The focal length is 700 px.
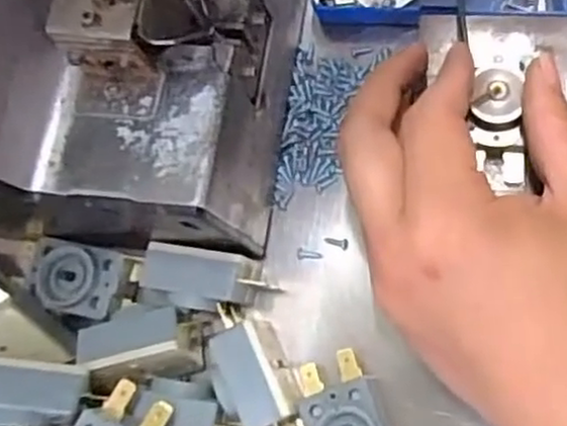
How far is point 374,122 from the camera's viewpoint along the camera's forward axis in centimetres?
23.3

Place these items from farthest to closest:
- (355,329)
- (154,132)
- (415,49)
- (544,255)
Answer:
(355,329) > (415,49) > (154,132) > (544,255)

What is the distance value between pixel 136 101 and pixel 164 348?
0.090 m

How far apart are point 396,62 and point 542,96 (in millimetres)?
54

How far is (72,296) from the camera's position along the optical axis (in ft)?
0.955

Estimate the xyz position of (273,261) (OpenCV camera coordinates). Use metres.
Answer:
(-0.002, 0.019, 0.293)

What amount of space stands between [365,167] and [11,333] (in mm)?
143

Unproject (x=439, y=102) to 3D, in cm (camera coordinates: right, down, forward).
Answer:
(5.2, -3.7, 22.8)

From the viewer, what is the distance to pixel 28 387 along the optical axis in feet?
0.860

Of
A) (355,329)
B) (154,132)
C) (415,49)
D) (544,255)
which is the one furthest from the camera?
(355,329)

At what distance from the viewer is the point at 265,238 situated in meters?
0.293

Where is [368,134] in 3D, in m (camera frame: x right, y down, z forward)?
(0.029, -0.026, 0.230)

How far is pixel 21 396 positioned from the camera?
0.853 feet

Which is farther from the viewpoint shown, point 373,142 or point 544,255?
point 373,142

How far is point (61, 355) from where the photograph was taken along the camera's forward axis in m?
0.282

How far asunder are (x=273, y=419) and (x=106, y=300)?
8.1cm

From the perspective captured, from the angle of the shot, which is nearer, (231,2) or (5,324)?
(231,2)

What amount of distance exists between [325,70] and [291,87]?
1.7 cm

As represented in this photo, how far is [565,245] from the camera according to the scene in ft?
0.661

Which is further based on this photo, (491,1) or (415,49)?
(491,1)

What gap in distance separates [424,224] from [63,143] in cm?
11.5

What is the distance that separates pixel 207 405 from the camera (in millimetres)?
262

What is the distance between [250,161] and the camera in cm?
26.0
